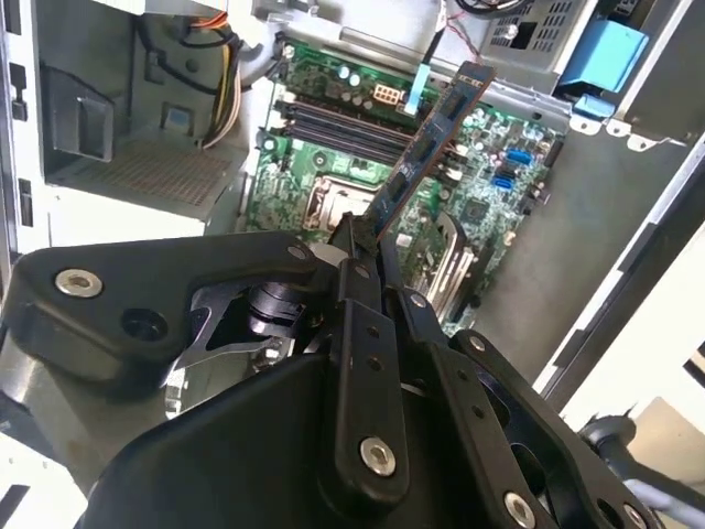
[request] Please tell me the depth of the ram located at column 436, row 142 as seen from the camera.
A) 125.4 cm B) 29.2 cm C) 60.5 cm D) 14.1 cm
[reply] D)
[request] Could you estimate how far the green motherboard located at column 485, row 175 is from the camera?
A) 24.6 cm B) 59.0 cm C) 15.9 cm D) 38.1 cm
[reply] D)
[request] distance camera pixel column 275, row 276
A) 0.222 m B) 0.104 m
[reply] B)
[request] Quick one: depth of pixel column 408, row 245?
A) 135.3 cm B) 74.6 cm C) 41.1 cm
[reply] C)
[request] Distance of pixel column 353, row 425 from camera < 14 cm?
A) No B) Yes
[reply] B)
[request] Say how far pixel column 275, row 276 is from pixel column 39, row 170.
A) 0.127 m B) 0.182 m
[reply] B)
